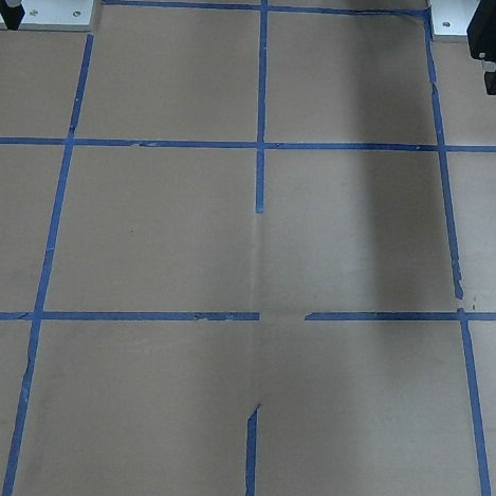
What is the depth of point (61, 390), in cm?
79.8
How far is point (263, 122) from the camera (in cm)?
98.9
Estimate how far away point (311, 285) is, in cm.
87.4
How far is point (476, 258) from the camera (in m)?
0.902
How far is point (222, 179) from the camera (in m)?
0.946
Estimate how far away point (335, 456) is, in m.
0.778
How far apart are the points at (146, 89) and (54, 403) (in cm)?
43.1
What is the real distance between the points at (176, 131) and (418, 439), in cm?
49.3
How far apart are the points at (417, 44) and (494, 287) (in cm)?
38.3
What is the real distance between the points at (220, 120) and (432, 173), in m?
0.290
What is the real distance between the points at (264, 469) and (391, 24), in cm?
65.0
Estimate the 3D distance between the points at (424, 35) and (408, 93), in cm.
11.4
